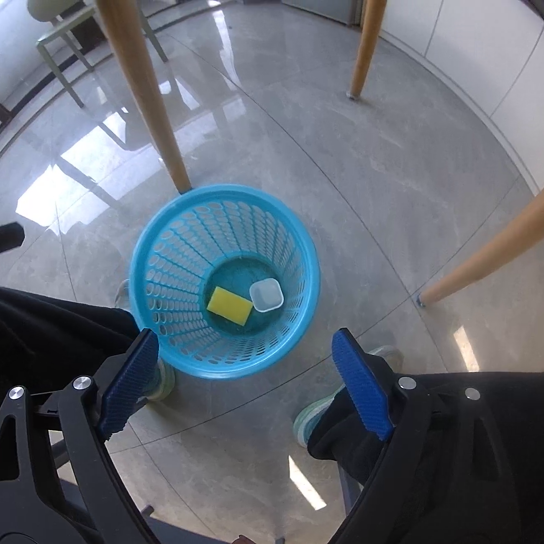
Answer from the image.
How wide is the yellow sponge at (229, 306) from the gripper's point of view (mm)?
58 mm
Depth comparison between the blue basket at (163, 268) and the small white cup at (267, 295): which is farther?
the small white cup
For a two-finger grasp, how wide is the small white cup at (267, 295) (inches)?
2.5 in
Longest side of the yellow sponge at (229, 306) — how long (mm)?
93 mm
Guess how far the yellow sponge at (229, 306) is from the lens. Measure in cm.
55.3 cm
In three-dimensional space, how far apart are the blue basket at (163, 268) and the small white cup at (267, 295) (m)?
0.203 m
